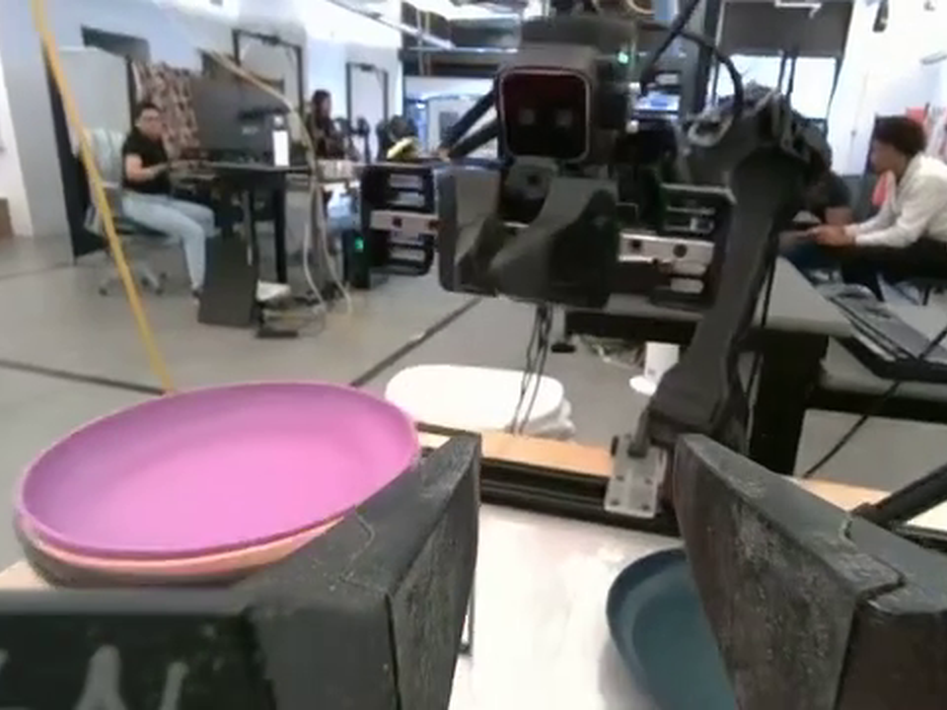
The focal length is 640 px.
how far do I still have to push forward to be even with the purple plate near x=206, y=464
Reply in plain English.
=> For the fingertips to be even with the purple plate near x=206, y=464, the arm must advance 9.0 inches.
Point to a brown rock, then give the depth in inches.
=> I can't spot any brown rock.
